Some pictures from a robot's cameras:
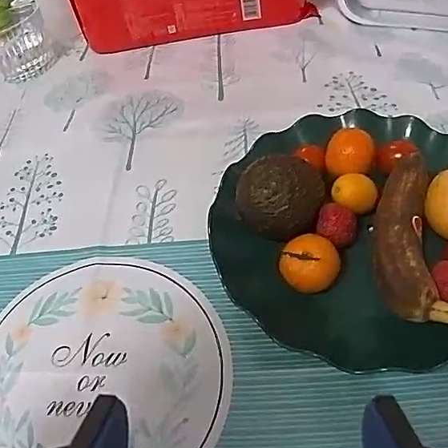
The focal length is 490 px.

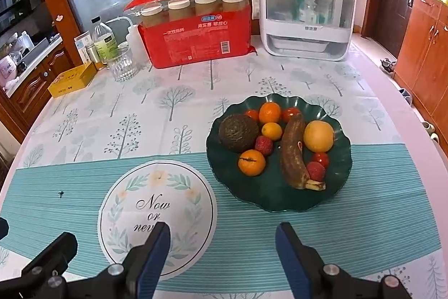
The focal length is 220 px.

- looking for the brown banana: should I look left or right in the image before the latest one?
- right
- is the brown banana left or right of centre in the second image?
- right
